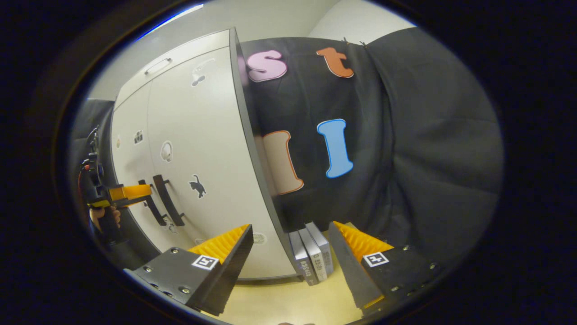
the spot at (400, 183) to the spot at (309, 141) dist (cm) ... 62.2
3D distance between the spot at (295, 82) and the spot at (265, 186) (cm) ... 55.6
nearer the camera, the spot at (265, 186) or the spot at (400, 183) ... spot at (265, 186)
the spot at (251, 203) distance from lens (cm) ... 28.9
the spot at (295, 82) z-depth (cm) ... 56.1
